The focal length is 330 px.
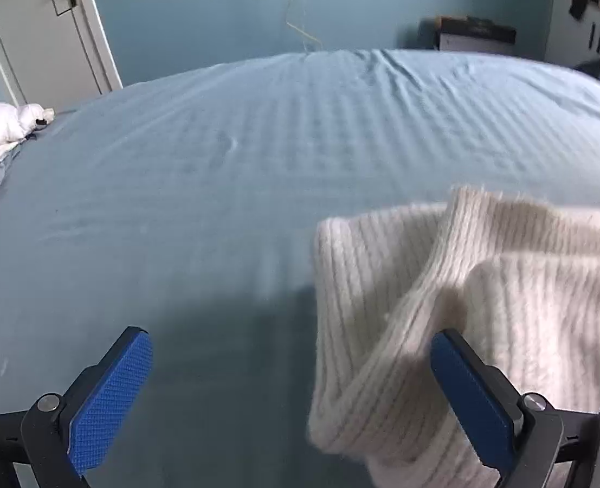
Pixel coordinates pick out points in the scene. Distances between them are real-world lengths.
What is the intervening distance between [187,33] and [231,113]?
1185 mm

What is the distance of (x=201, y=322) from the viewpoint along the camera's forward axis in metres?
0.29

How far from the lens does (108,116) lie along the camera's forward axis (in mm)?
592

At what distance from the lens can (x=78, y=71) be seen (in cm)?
132.7

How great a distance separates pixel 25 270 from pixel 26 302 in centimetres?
6.0

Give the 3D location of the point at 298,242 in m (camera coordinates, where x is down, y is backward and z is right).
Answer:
(-0.001, -0.338, -0.002)

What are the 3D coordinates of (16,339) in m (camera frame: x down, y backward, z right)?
(0.116, -0.273, -0.329)

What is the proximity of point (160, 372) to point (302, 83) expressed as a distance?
21.44 inches

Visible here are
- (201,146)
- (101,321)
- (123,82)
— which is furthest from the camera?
(123,82)

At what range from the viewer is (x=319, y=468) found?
0.20 meters

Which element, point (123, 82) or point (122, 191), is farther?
point (123, 82)

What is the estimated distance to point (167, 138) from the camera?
1.627 ft

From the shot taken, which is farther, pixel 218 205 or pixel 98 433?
pixel 218 205

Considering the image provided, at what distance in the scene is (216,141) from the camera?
18.57 inches

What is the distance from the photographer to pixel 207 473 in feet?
0.66

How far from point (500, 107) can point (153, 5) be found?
1541 mm

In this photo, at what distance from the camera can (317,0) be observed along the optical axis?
1.22 metres
